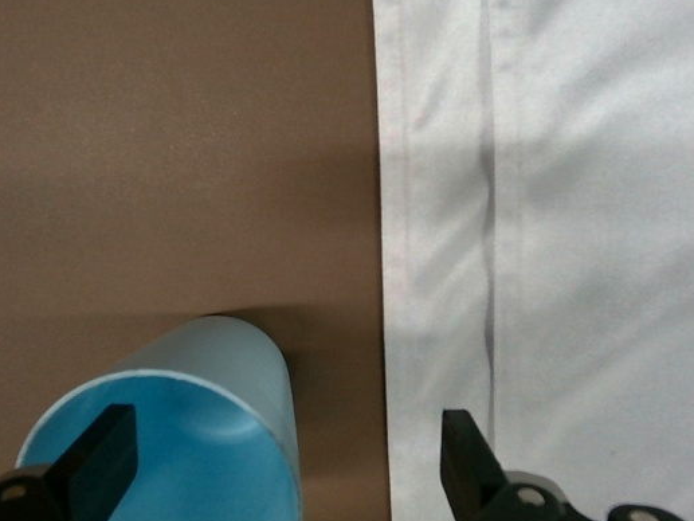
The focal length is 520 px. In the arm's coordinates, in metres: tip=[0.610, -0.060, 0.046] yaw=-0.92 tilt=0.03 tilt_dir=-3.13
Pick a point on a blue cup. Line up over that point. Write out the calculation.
Blue cup: pixel (185, 446)
Spot straight below the gripper: (289, 432)
Offset right in the image ≈ -0.048 m
Offset up in the image ≈ -0.028 m
Image right, in the arm's axes = (cos(yaw), sin(yaw)) = (cos(-0.92), sin(-0.92)) = (0.606, -0.796)
Image up, in the arm's axes = (-sin(yaw), cos(yaw)) = (0.796, 0.606)
Move = offset right × image right + offset up × image up = -0.048 × (0.606, -0.796) + (-0.028) × (0.796, 0.606) = (-0.051, 0.021) m
Goal = tip + move = (0.610, -0.060) + (-0.051, 0.021) = (0.559, -0.039) m
Distance to move = √((-0.051)² + 0.021²) = 0.055 m
Lined up before the move (within 0.02 m)? 0.055 ≥ 0.02, so no
